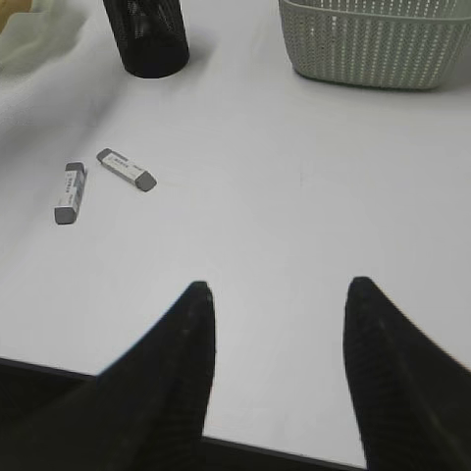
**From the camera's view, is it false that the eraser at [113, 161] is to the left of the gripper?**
No.

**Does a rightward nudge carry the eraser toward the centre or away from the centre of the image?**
Toward the centre.

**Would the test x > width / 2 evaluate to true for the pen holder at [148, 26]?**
No.

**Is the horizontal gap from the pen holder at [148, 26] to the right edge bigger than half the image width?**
Yes.

